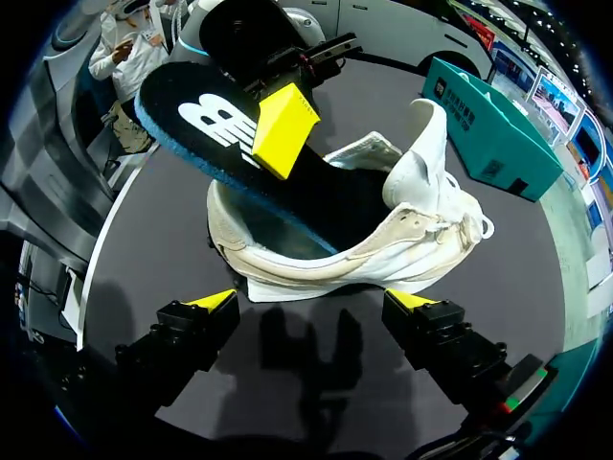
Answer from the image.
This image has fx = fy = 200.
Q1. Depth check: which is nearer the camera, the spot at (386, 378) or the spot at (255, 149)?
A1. the spot at (255, 149)

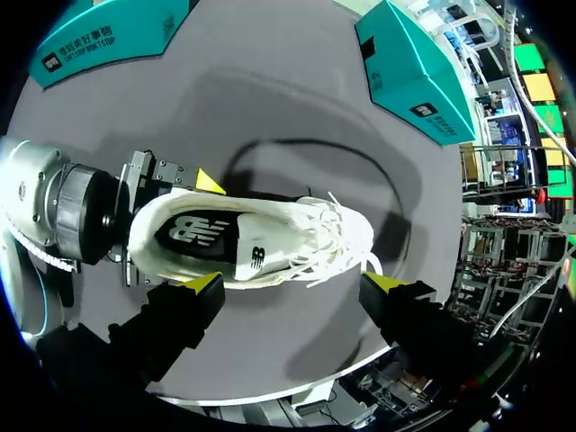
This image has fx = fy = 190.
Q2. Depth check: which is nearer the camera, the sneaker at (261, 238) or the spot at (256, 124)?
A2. the sneaker at (261, 238)

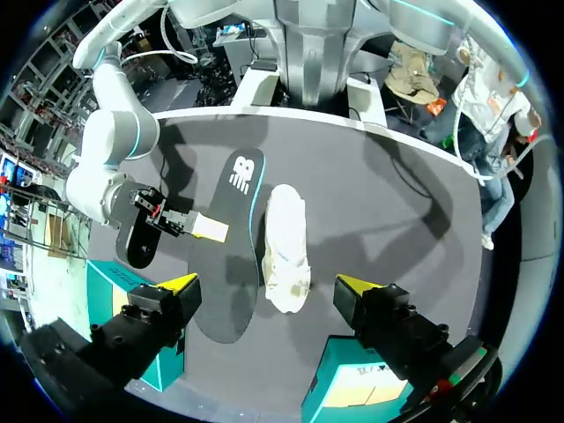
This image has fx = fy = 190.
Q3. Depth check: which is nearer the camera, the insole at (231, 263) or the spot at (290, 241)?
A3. the insole at (231, 263)

